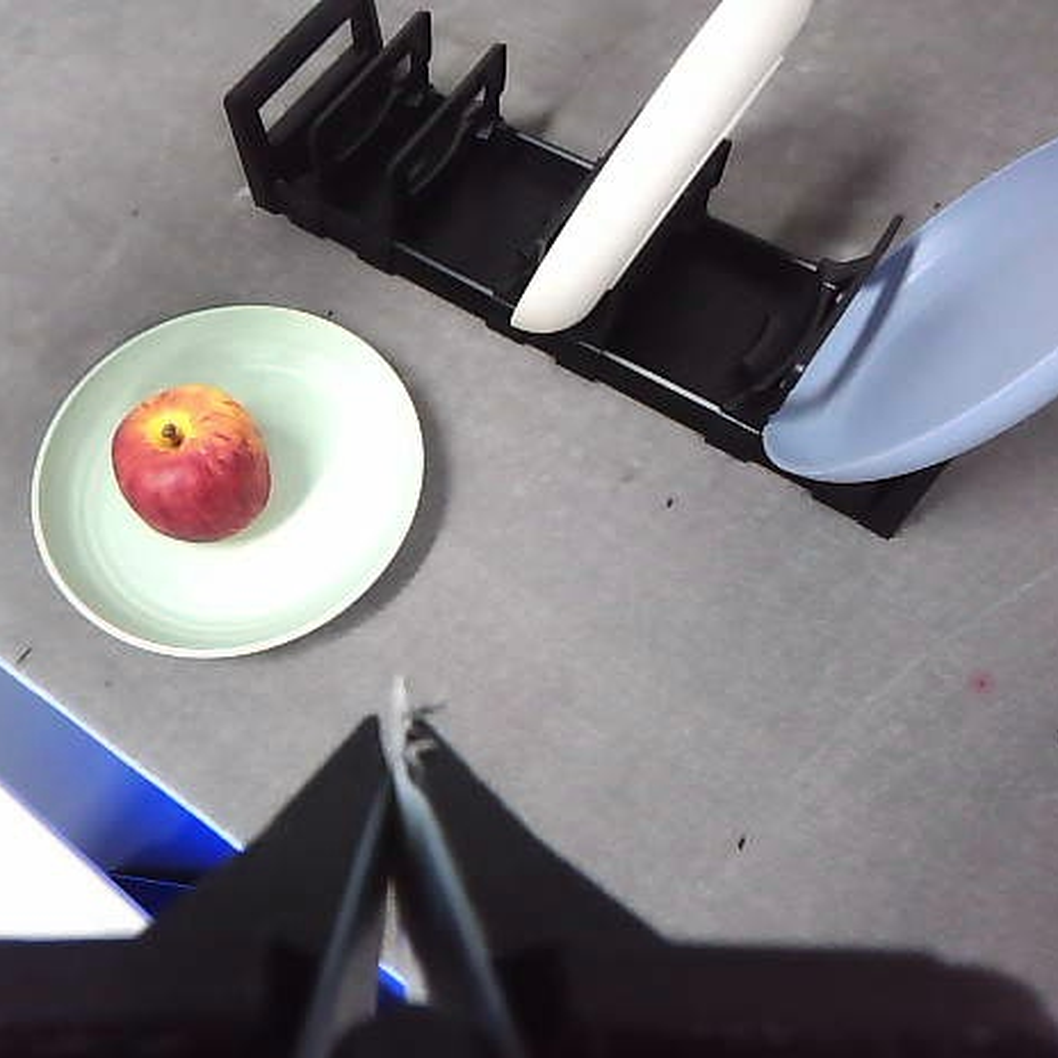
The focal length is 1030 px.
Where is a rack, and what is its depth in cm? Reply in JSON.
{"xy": [400, 163], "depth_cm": 52.5}
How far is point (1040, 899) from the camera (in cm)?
42.4
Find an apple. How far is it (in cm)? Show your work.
Pixel: (190, 459)
Opposite edges: (166, 391), (215, 538)
Size in the image = √((215 − 166)² + (538 − 391)²) = 155 px
Actual size ≈ 7.4 cm
Distance = focal length × actual size ÷ size in the image = 1030 × 7.4 ÷ 155 = 49.2 cm
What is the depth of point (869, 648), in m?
0.47
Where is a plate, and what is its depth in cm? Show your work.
Pixel: (313, 493)
Opposite edges: (33, 482), (422, 482)
Size in the image = 422 − 33 = 389 px
Actual size ≈ 19.7 cm
Distance = focal length × actual size ÷ size in the image = 1030 × 19.7 ÷ 389 = 52.2 cm
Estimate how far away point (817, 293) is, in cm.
52.8
